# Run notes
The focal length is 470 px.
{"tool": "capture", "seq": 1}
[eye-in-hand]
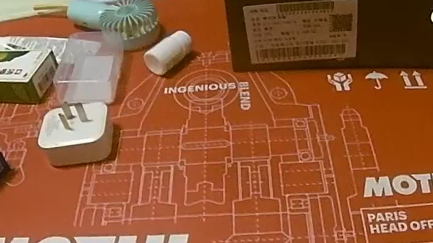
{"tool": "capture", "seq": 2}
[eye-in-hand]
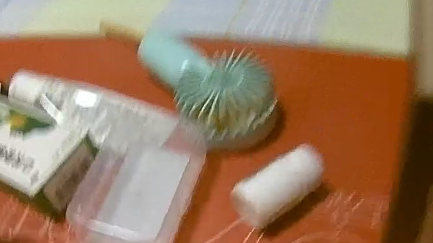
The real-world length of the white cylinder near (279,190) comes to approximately 5.5 cm.
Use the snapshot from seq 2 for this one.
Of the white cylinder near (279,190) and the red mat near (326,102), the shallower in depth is the white cylinder.
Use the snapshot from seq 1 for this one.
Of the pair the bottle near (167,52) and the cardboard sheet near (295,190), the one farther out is the bottle.
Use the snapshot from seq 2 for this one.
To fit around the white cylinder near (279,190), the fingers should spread 2.7 cm.
